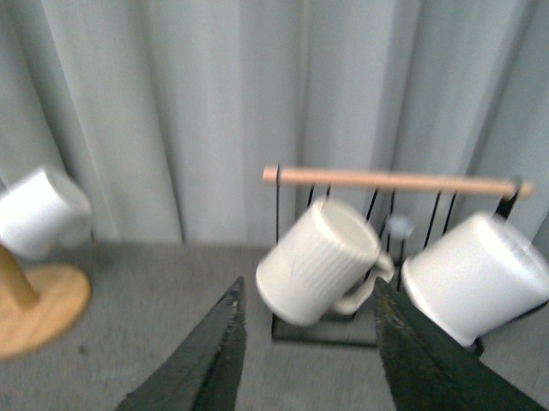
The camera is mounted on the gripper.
Prompt: Is the width of the cup at 330,247 above 20 centimeters?
a. No
b. Yes
Response: a

Prompt: How far back from the lens is the cup at 330,247?
a. 15 centimeters
b. 28 centimeters
Response: b

